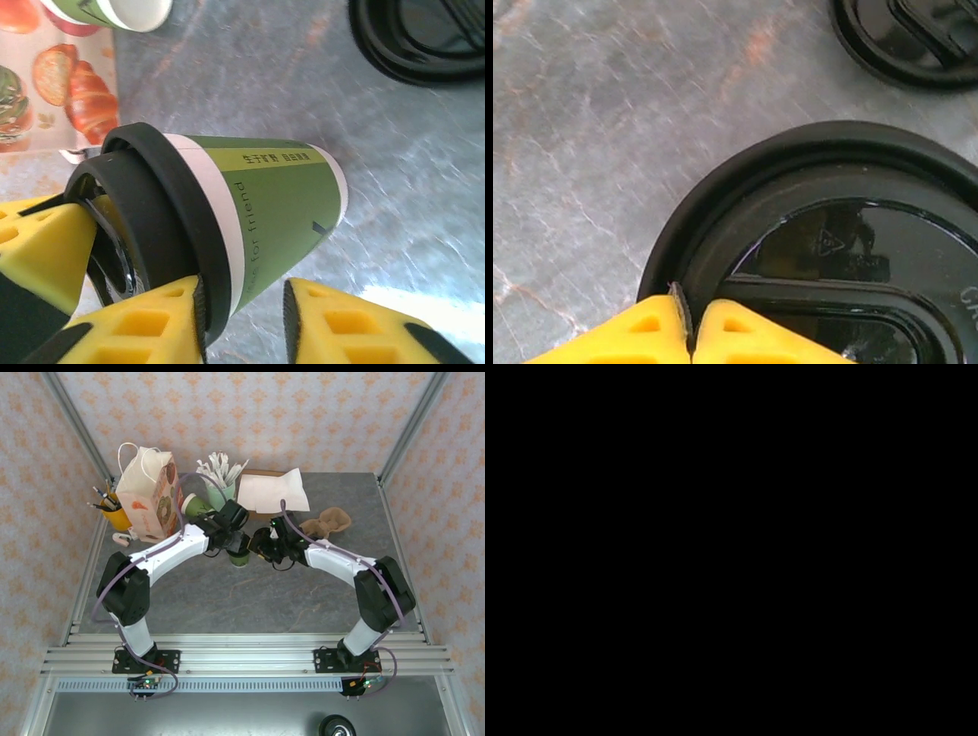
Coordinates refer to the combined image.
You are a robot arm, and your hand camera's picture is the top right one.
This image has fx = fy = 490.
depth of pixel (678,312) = 3.4 in
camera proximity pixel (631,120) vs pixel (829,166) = pixel (829,166)
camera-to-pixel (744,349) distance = 2.9 in
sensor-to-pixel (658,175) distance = 8.5 in
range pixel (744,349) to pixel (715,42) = 6.6 in
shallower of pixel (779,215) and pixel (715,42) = pixel (779,215)
